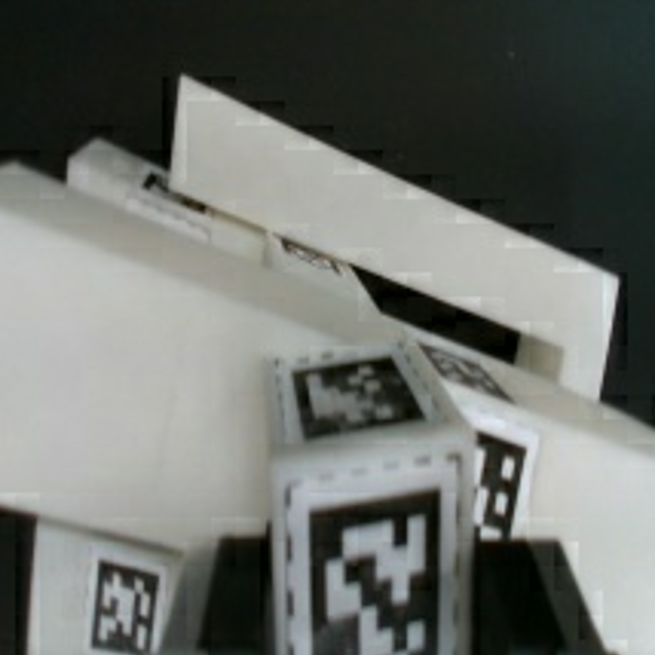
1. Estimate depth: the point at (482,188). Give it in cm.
20.7
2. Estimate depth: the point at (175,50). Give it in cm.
17.9
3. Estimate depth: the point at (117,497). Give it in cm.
9.7
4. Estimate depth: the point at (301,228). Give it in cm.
16.5
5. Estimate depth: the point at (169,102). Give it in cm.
18.1
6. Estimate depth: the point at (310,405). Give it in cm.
7.7
